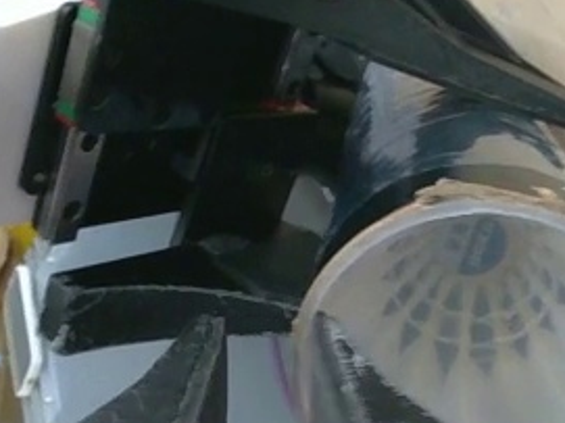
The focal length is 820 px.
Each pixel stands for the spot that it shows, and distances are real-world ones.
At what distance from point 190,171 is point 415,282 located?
0.093 m

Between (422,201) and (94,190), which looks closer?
(422,201)

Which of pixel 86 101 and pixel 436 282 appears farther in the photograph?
pixel 86 101

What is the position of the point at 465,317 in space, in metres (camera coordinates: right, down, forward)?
(0.037, 0.022, 0.168)

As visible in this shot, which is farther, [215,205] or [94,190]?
[215,205]

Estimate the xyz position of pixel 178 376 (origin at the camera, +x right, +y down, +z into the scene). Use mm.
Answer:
(-14, 22, 108)

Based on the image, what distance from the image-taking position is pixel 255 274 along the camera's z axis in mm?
232

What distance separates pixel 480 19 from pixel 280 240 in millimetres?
89

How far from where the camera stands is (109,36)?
0.183 meters

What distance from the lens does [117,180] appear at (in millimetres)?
227

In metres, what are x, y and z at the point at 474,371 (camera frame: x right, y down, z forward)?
(0.039, 0.033, 0.167)

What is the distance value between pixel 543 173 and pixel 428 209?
32mm

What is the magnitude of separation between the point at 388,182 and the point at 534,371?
0.047m

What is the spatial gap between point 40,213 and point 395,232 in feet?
0.363

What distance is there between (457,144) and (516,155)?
1.2 centimetres

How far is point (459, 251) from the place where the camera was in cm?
16.8

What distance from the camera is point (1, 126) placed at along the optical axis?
7.42 inches

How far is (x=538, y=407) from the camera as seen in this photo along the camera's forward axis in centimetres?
15.8

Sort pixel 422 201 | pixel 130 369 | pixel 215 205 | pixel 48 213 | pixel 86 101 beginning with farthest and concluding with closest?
pixel 130 369 → pixel 215 205 → pixel 48 213 → pixel 86 101 → pixel 422 201

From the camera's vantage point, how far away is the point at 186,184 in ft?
0.785

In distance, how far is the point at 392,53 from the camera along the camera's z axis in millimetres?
196

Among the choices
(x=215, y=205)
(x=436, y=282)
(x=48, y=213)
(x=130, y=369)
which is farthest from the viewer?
(x=130, y=369)

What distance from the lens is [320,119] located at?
0.854 feet
